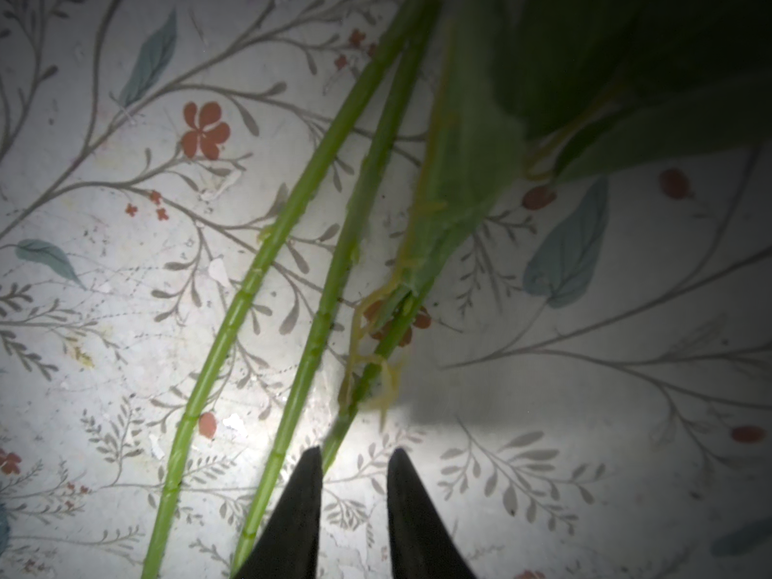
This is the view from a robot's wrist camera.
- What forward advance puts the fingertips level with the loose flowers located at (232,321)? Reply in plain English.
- 2.9 centimeters from the fingertips.
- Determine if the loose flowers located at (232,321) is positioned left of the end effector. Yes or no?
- yes
